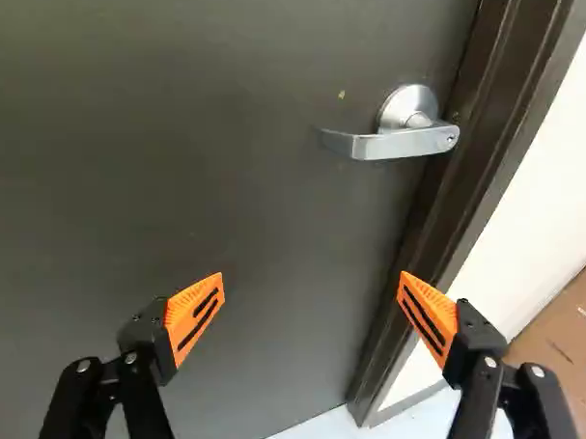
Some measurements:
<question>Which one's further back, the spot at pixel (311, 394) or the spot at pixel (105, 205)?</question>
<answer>The spot at pixel (311, 394).</answer>
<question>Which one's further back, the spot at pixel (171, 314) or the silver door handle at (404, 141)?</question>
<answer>The silver door handle at (404, 141).</answer>
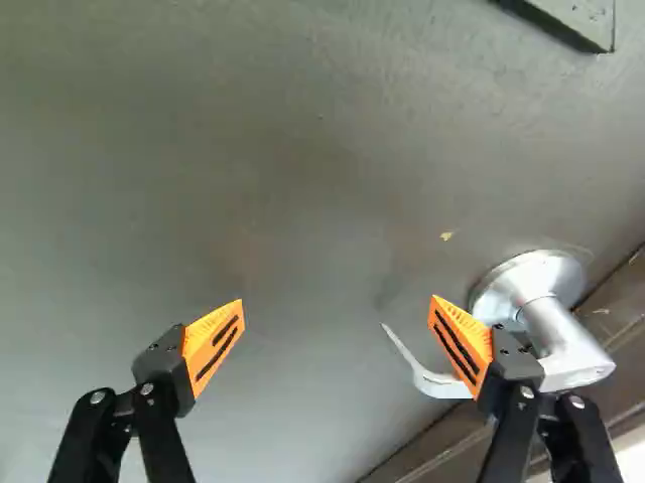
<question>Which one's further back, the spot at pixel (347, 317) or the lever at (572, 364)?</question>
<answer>The spot at pixel (347, 317).</answer>
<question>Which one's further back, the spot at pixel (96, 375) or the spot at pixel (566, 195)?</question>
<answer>The spot at pixel (96, 375).</answer>
